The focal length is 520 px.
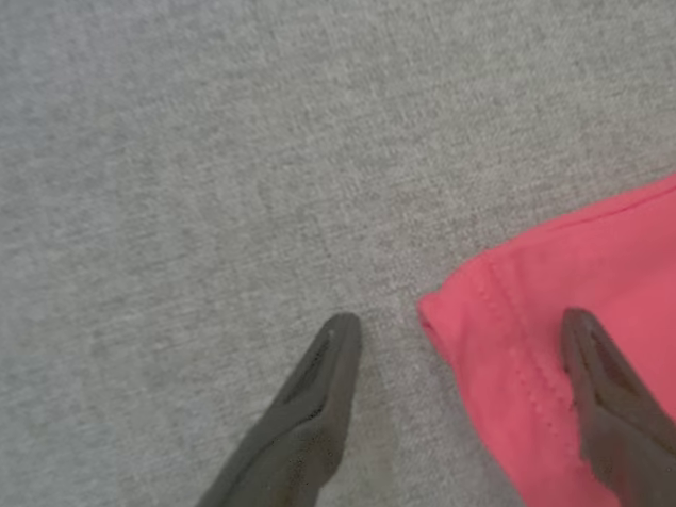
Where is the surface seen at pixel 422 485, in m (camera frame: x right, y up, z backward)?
(0.017, -0.047, -0.102)

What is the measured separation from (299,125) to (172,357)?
0.170 feet

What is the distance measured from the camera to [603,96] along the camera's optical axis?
0.106 metres

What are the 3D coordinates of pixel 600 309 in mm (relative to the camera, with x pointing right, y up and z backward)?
(55, -12, -101)

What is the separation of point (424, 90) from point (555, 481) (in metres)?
0.086

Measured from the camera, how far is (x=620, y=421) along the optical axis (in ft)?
0.229

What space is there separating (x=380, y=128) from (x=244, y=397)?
6.0 centimetres

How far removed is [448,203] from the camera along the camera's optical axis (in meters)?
0.106

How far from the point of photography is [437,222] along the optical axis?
106 millimetres

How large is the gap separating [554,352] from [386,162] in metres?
0.052

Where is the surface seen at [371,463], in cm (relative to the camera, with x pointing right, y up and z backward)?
(0.6, -4.2, -10.3)

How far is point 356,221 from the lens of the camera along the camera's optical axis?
108 millimetres

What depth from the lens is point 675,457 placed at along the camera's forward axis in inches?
2.43

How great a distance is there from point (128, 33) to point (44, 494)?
0.299 ft

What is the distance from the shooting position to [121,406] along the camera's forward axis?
10.9cm

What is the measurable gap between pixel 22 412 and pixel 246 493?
0.063 metres

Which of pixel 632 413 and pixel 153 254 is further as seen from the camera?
pixel 153 254

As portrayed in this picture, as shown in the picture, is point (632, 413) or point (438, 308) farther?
point (438, 308)

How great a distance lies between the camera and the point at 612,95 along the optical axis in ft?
0.347

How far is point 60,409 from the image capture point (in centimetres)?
11.0
